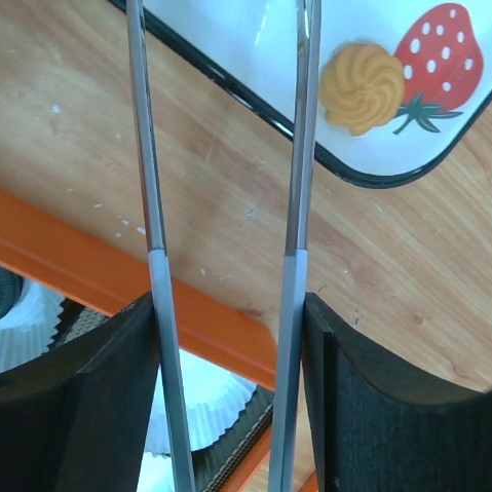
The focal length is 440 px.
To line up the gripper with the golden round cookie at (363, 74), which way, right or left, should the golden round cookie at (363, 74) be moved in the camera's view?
left
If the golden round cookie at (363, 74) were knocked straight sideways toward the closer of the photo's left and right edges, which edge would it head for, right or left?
right
